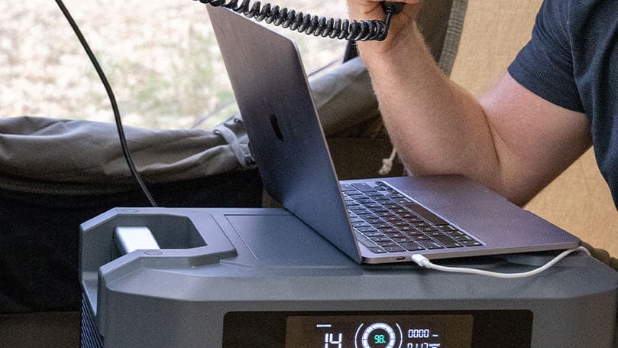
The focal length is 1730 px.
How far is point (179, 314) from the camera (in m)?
1.284
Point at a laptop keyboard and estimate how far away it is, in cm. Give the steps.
Pixel: (398, 221)
Edge pixels: (344, 199), (480, 245)
Apparent span = sqrt((480 - 344)^2 + (245 - 199)^2) = 144 px
Physical span: about 12.1 cm
Distance = focal length * physical span / apparent span = 1730 * 12.1 / 144 = 145.4 cm
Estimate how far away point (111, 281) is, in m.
1.295
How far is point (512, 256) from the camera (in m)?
1.401
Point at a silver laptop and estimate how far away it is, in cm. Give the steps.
Pixel: (359, 202)
Edge pixels: (210, 16), (567, 248)
Apparent span = sqrt((567 - 210)^2 + (248 - 16)^2) = 426 px
Physical span: about 35.4 cm
Distance = focal length * physical span / apparent span = 1730 * 35.4 / 426 = 143.8 cm
